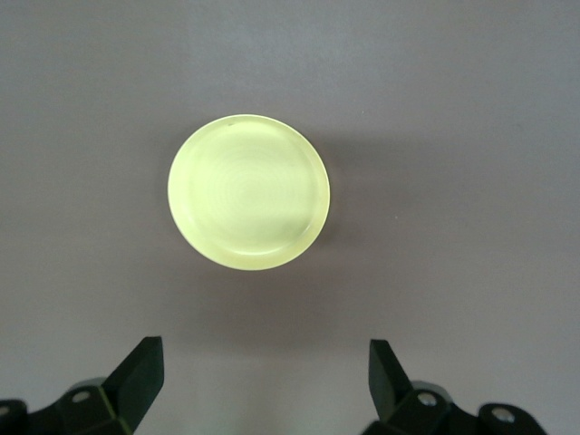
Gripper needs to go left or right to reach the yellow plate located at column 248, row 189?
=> Left, no doubt.
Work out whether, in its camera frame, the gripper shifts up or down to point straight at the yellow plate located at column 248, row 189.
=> Direction: up.
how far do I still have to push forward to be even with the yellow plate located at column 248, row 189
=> About 26.1 cm.
